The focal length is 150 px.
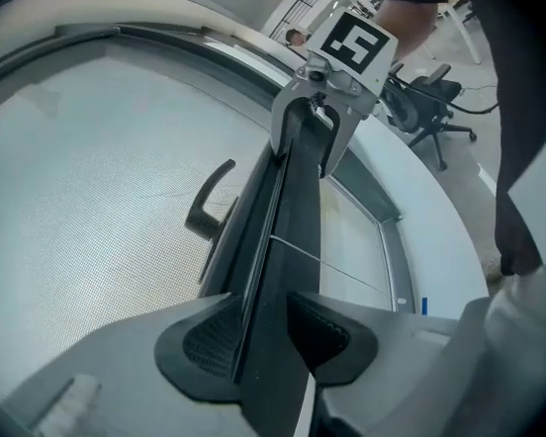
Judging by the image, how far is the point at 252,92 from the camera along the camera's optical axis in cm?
33.0

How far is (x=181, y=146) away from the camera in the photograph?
0.710ft

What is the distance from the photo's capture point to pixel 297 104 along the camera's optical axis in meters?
0.18

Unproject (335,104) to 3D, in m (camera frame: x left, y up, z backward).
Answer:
(-0.084, 0.147, -0.158)

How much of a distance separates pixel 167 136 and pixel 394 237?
0.87m

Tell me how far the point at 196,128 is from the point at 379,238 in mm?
789

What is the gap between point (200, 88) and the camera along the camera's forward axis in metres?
0.31

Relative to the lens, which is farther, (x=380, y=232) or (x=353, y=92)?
(x=380, y=232)

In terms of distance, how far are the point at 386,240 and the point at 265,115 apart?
0.71 meters

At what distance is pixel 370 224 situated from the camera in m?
0.60

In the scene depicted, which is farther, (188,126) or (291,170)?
(188,126)

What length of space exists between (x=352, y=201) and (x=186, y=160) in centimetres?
57.9

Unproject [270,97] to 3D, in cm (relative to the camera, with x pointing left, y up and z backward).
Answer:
(0.2, 33.7, -34.6)

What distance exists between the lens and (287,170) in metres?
0.16

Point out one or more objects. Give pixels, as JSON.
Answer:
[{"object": "bar", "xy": [279, 249]}]

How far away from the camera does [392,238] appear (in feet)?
1.95

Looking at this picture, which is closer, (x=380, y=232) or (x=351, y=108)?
(x=351, y=108)

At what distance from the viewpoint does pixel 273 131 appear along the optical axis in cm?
19.1
